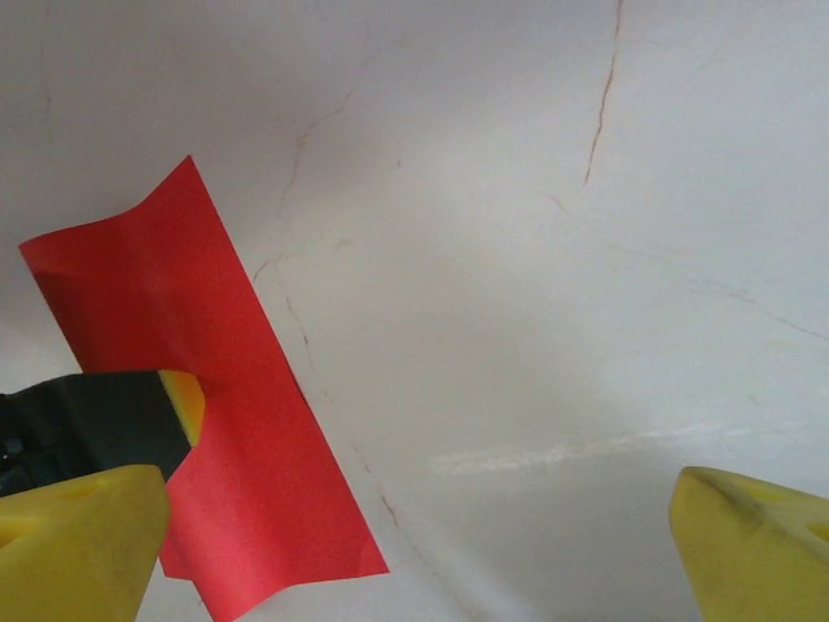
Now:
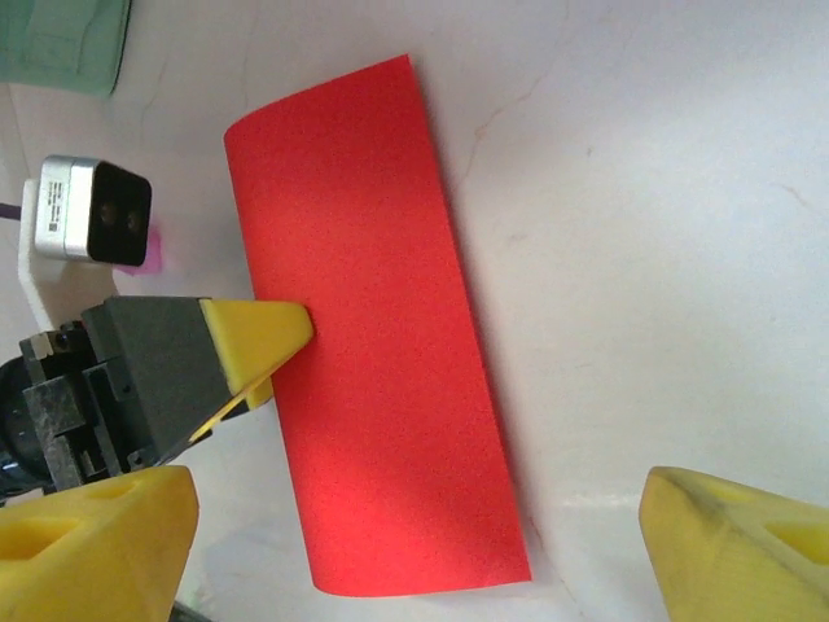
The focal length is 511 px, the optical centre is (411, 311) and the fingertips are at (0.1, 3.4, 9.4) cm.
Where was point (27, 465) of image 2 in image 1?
out of view
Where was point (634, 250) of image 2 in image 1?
[443, 251]
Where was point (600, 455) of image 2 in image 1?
[436, 434]
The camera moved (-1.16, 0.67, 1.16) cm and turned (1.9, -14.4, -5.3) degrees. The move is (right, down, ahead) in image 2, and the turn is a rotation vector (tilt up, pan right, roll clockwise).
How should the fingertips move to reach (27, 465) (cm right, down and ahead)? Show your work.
In image 1: out of view, so can't triangulate
Depth ≈ 20.3 cm
Right of the camera ≈ -15.5 cm
Down from the camera ≈ 6.2 cm
From the fingertips = (right, down, depth) − fingertips = (-15.5, 6.2, 20.3) − (0.1, 3.4, 9.4) = (-15.6, 2.8, 10.9) cm
Between the fingers? no
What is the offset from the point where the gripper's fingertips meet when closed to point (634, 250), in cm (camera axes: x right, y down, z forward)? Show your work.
In image 1: (443, 251)
Lens distortion: small
Corrected for the turn = (443, 251) rotated by (-1.9, 14.4, 5.3) degrees = (581, 275)
Parallax in x = 581 − 634 = -53 px
Pixels from centre = 581 − 411 = 170 px
Depth = (focal length × move right − pixels from centre × move ahead) ÷ parallax = (511 × (-1.16) − 170 × 1.16) ÷ (-53) = (-592.76 − 197.2) ÷ (-53) = -789.96 ÷ (-53) = 14.9 cm
Right of the camera = (x − centre x) × depth ÷ focal length = (634 − 411) × 14.9 ÷ 511 = 6.5 cm
Down from the camera = (y − centre y) × depth ÷ focal length = (250 − 311) × 14.9 ÷ 511 = -1.8 cm
From the fingertips = (right, down, depth) − fingertips = (6.5, -1.8, 14.9) − (0.1, 3.4, 9.4) = (6.4, -5.2, 5.5) cm
Between the fingers? no
